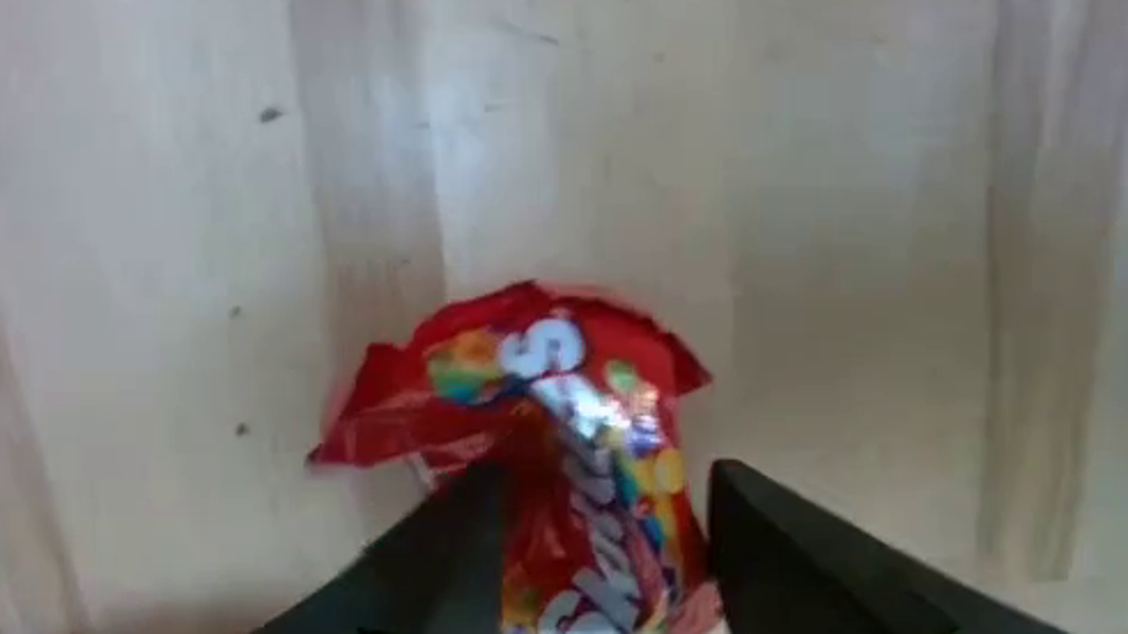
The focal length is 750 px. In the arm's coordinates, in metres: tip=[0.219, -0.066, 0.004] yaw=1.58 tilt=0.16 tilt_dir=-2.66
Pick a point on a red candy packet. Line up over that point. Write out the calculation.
Red candy packet: pixel (554, 483)
Spot straight below the gripper: (626, 499)
Gap right in the image ≈ -0.010 m
Gap up in the image ≈ 0.006 m
Image right, in the arm's axes = (cos(yaw), sin(yaw)) = (cos(1.58), sin(1.58)) = (-0.009, 1.000)
Image up, in the arm's axes = (-sin(yaw), cos(yaw)) = (-1.000, -0.009)
Move = gap right × image right + gap up × image up = -0.010 × (-0.009, 1.000) + 0.006 × (-1.000, -0.009) = (-0.006, -0.010) m
New position = tip + move = (0.219, -0.066) + (-0.006, -0.010) = (0.213, -0.076) m
Length of the move = √((-0.006)² + (-0.010)²) = 0.012 m
Lined up to begin with (within 0.02 m)? 0.012 < 0.02, so yes
